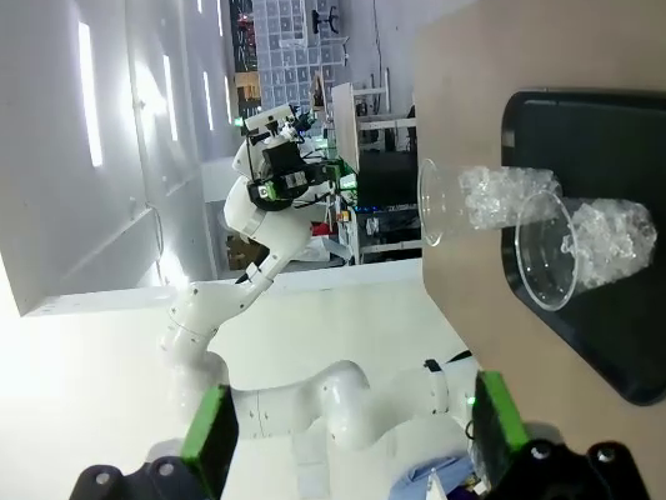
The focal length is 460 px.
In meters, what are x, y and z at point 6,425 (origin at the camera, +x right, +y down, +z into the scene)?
(-1.306, 0.713, 1.405)

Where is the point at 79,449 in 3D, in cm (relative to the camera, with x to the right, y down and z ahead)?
(-96.2, 76.7, 143.9)

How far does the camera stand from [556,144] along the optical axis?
1.705 feet

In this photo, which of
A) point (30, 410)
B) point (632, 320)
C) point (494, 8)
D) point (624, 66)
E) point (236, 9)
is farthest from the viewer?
point (236, 9)

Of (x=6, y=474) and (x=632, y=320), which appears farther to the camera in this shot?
(x=6, y=474)

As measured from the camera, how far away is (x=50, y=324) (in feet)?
4.484

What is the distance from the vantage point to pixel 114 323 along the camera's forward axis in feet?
4.540

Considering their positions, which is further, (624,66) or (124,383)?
(124,383)

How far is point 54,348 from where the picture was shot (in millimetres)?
1380

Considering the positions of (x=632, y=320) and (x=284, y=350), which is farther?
(x=284, y=350)

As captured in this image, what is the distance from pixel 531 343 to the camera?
2.212 feet

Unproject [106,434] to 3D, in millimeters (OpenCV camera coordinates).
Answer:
(-825, 681, 1439)

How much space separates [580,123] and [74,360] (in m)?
1.605

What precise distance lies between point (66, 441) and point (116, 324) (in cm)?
57.5

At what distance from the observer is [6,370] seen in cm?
137.4

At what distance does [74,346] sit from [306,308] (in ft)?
2.723

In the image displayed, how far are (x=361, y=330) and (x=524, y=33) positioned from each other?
42.90 inches

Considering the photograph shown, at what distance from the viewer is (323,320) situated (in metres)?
1.443

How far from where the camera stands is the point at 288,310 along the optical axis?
4.676 feet

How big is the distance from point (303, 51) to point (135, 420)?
5038 millimetres

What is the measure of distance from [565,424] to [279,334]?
1.016 meters

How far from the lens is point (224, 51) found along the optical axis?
523.9 centimetres

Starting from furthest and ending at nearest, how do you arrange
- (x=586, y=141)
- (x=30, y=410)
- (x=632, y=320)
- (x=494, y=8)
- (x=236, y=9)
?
1. (x=236, y=9)
2. (x=30, y=410)
3. (x=494, y=8)
4. (x=586, y=141)
5. (x=632, y=320)
